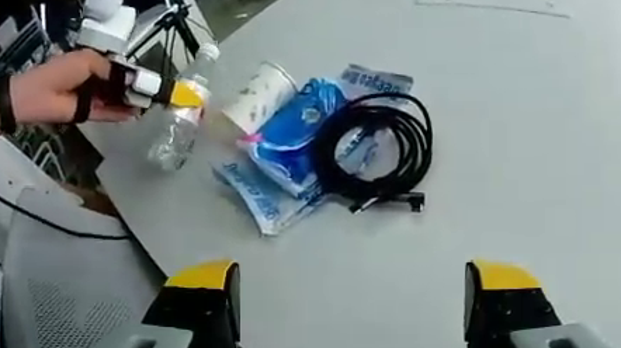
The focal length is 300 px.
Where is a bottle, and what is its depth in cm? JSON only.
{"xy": [169, 152], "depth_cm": 33.1}
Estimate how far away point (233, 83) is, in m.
0.478
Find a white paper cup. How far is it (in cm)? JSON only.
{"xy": [271, 86], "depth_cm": 32.5}
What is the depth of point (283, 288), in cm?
20.6
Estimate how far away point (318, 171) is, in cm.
26.3
